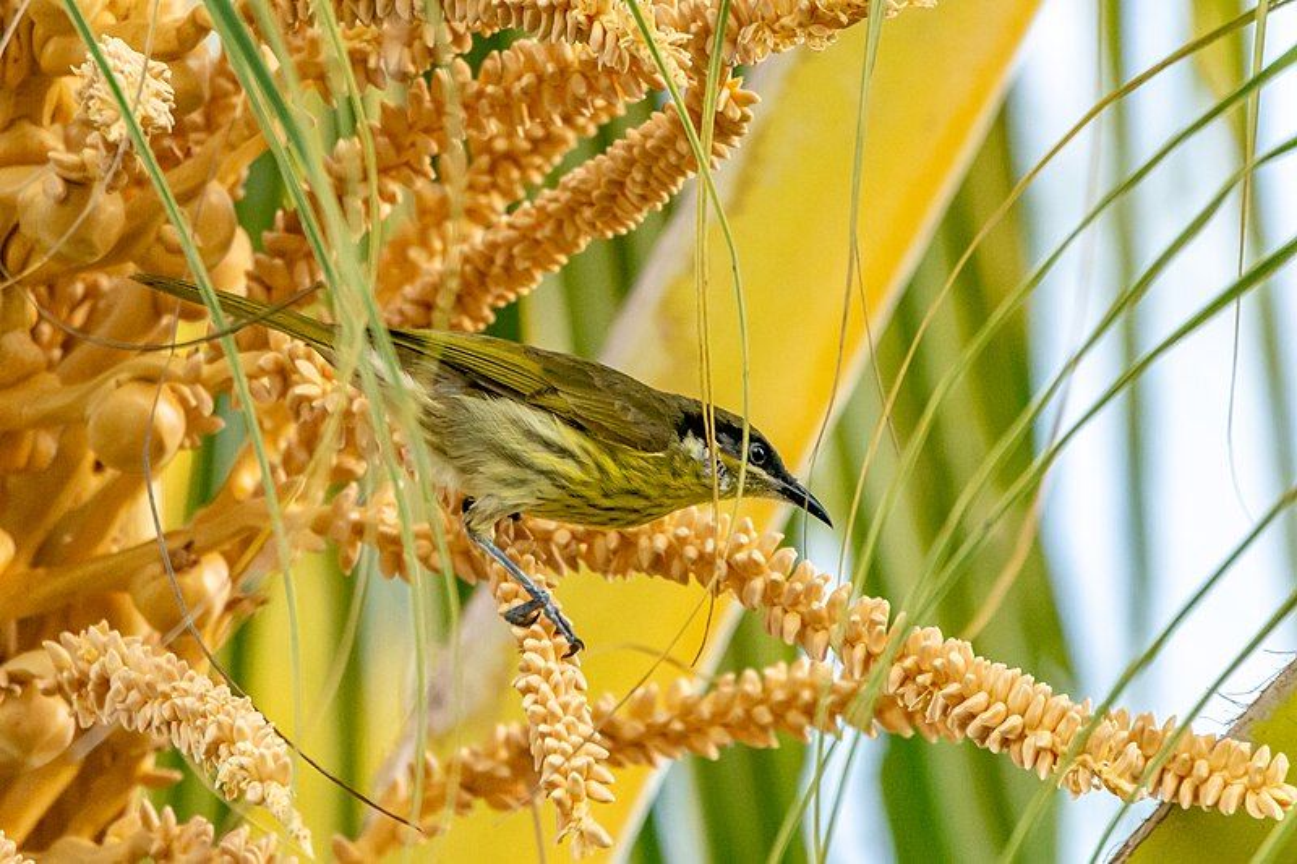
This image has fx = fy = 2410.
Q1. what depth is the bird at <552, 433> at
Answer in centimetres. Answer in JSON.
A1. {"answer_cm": 62.4}

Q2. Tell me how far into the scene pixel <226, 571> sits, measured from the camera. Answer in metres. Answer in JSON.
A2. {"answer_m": 0.431}

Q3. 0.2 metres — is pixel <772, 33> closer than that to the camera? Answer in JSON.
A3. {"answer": false}

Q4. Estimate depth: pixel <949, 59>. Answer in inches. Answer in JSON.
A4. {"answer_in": 19.2}

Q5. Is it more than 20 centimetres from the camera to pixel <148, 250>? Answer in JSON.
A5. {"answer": true}

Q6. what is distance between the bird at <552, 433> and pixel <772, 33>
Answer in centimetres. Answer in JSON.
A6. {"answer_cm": 26.2}

